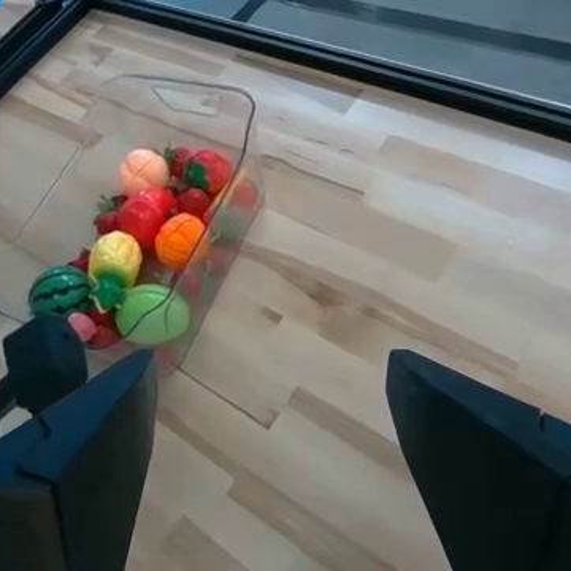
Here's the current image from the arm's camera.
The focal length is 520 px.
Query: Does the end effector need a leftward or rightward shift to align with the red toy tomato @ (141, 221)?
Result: My answer: left.
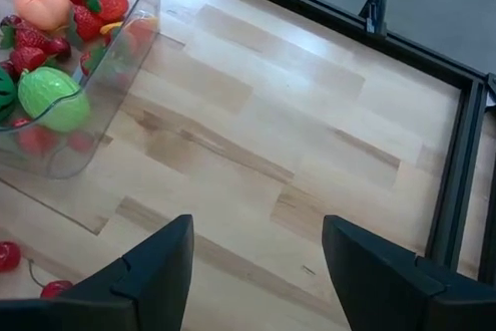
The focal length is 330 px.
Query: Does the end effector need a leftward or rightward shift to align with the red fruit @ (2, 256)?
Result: My answer: left.
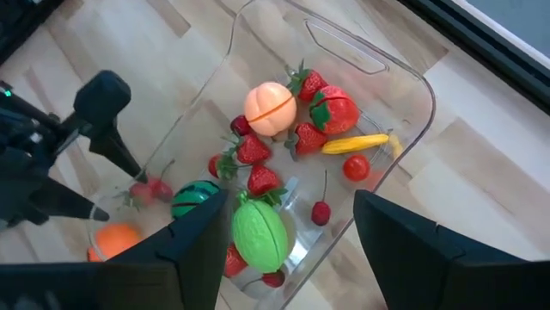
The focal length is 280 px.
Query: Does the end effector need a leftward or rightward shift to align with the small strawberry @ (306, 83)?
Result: My answer: right.
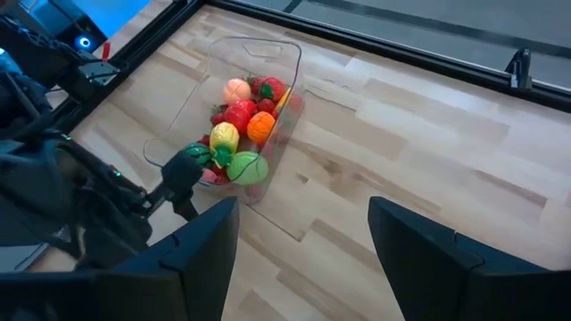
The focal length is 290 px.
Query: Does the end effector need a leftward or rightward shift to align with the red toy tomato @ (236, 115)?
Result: My answer: left.
